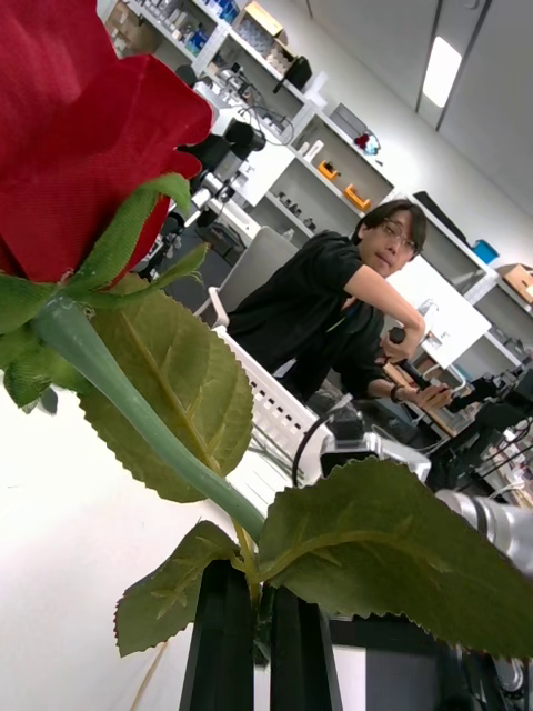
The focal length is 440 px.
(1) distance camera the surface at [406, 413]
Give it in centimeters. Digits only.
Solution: 460.9
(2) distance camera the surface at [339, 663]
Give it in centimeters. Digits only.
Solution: 59.9
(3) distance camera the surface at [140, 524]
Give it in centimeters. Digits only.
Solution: 53.9
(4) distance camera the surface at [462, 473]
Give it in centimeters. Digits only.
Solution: 93.7
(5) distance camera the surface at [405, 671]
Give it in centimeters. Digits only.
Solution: 191.0
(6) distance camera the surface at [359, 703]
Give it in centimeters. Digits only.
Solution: 56.9
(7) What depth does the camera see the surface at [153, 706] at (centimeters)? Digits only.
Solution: 39.8
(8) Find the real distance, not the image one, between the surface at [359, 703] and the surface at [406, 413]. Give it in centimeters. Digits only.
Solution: 427.5
